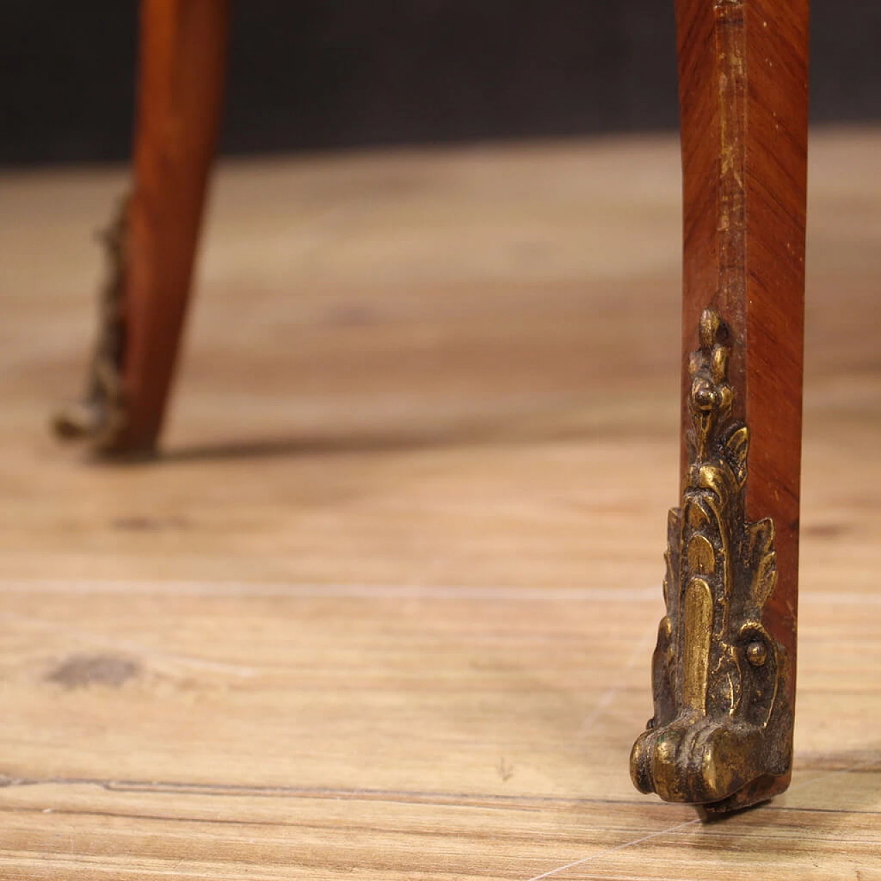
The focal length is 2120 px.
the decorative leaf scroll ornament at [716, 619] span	4 in
